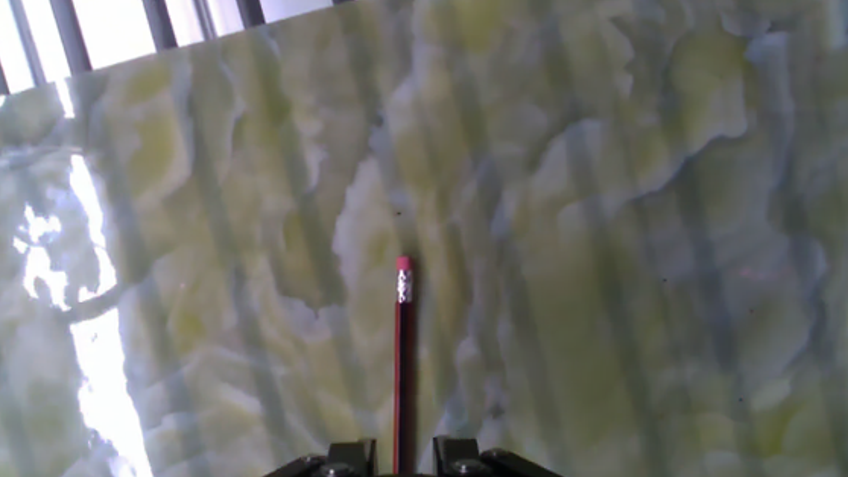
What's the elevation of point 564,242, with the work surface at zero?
Approximately 0.0 inches
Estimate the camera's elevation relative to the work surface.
Approximately 11.7 inches
